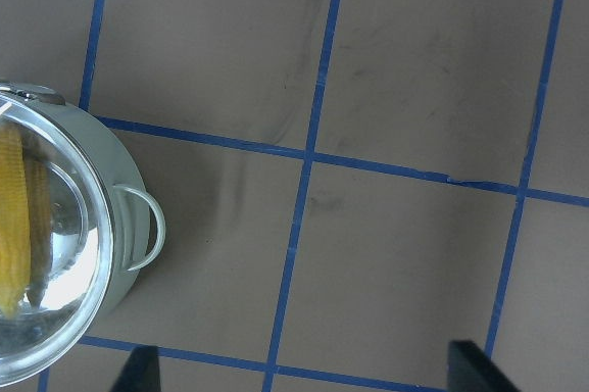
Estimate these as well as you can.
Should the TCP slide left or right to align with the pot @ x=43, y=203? Left
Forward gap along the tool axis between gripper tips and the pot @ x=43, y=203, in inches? 11.2 inches
